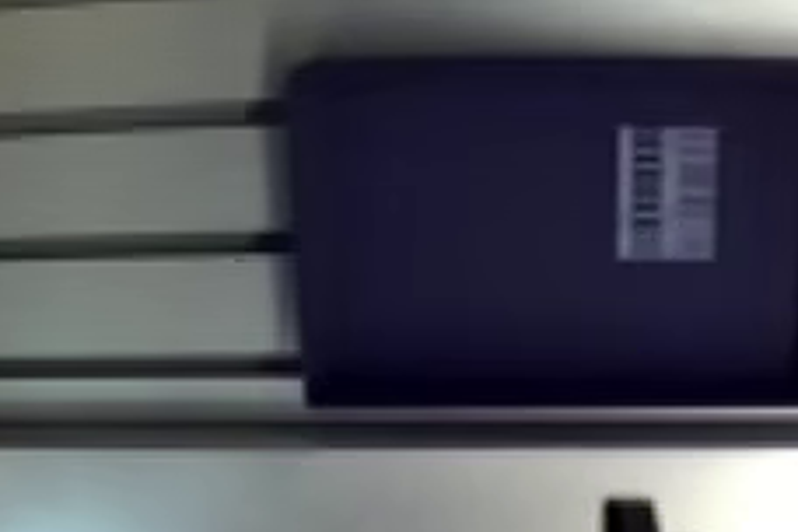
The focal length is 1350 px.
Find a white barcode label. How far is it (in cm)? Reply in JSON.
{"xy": [666, 155], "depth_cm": 48.4}
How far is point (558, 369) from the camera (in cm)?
51.4
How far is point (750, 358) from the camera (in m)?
0.511
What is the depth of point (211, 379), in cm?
52.5
